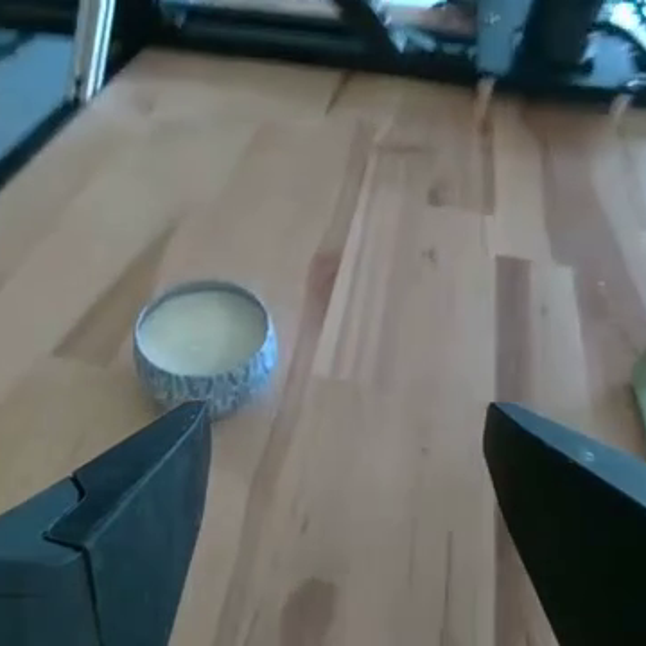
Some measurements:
- If you stood in front of the camera facing into its lens, which hand would be on the side of the blue-patterned candle cup @ x=203, y=331: left or right?
- Right.
- To slip past the low round cup @ x=226, y=388 without contact, should the gripper travel along the left or right part of the frame?
- Right.
- If I push the low round cup @ x=226, y=388 from its left side, will it move away from the centre or toward the centre of the photo?
- Toward the centre.
